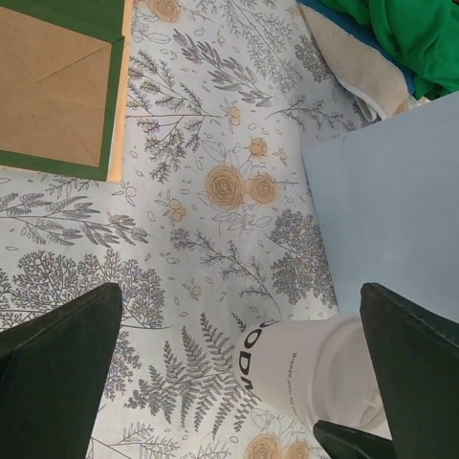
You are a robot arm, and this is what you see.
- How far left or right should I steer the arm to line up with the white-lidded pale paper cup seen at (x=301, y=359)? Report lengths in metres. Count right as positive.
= 0.037
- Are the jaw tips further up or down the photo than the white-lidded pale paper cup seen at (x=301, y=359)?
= up
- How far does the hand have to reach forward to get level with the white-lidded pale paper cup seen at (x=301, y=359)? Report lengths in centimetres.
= 2.9
